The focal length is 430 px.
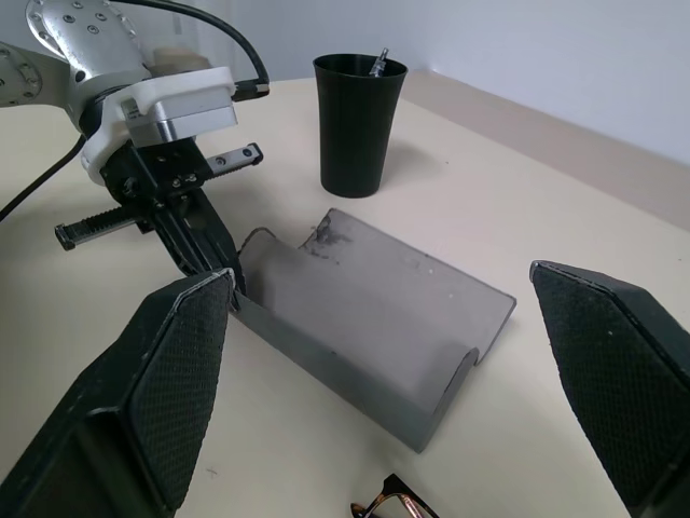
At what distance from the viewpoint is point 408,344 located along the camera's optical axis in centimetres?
25.9

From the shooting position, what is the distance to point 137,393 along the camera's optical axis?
58 millimetres

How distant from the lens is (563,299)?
0.286 ft

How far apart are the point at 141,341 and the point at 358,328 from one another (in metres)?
0.207

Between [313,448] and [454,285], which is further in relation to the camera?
[454,285]

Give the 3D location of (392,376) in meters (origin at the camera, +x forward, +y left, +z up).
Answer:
(0.241, -0.030, -0.066)

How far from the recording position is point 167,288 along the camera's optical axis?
8.1 cm

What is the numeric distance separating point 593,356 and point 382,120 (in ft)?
1.033

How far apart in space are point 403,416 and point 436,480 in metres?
0.032

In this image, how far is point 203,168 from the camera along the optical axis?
24.2cm

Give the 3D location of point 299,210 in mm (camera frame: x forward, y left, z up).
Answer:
(375, 36, 43)

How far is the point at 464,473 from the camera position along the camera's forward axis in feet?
0.659

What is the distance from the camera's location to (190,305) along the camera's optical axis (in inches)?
2.99

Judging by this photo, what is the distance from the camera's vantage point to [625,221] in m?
0.412

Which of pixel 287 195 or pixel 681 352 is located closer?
pixel 681 352

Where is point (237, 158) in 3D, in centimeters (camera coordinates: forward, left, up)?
(27.5, 6.6, 6.6)

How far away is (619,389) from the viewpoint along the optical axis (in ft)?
0.227

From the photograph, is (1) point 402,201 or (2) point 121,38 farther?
(1) point 402,201

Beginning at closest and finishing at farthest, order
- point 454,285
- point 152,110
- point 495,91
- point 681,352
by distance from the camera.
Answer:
point 681,352, point 152,110, point 454,285, point 495,91

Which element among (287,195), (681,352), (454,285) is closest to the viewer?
(681,352)

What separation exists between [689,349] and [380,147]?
0.337 metres

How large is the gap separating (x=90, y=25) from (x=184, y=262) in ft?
0.463

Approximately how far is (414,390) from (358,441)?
45mm
